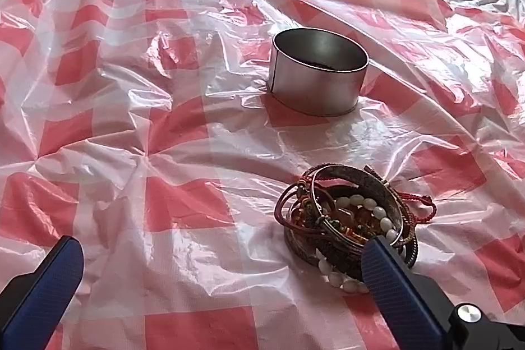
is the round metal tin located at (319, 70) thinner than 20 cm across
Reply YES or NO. YES
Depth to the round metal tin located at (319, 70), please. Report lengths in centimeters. about 28.8 cm
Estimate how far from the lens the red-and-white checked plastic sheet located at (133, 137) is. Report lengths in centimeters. about 29.4 cm
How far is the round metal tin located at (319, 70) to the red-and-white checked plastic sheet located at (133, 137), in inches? about 6.8 in
